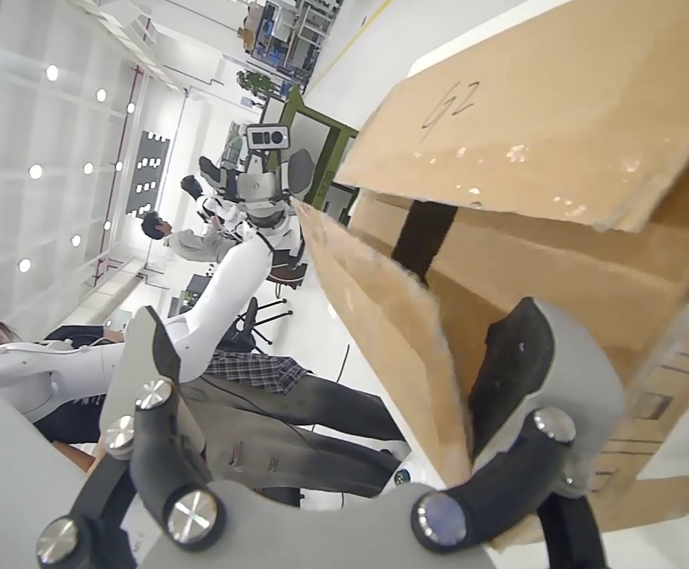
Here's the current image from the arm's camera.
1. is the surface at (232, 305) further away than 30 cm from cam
Yes
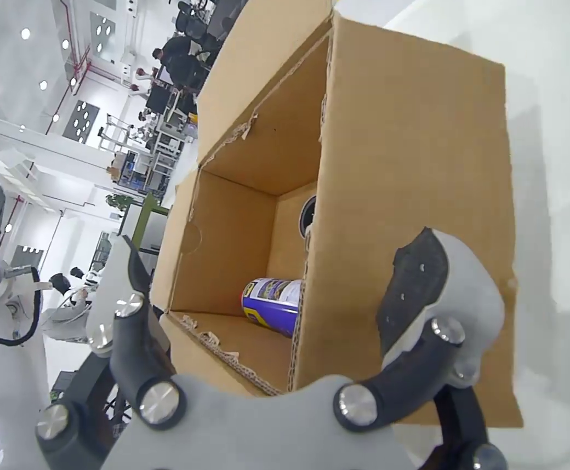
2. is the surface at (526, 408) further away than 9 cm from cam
Yes
